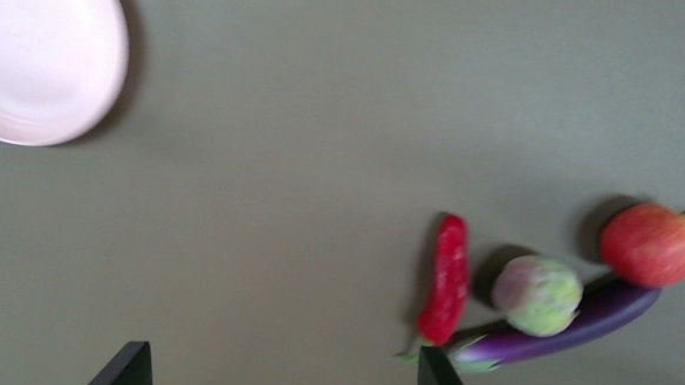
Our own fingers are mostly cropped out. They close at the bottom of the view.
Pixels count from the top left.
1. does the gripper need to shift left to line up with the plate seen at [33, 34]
Yes.
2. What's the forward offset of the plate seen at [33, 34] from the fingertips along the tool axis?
26.4 centimetres.
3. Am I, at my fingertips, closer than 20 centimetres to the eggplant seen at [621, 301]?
No.
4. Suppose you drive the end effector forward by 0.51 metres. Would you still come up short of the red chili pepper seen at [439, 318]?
No.
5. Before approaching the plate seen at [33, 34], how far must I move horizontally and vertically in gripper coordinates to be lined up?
Left by 24.7 centimetres, then up by 19.2 centimetres.
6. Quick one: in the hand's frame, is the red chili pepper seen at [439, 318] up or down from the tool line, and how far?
Down by 8.2 centimetres.
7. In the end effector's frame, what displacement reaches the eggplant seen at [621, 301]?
Right by 32.1 centimetres, then down by 6.5 centimetres, then forward by 28.7 centimetres.
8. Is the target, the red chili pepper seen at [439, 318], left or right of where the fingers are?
Right.
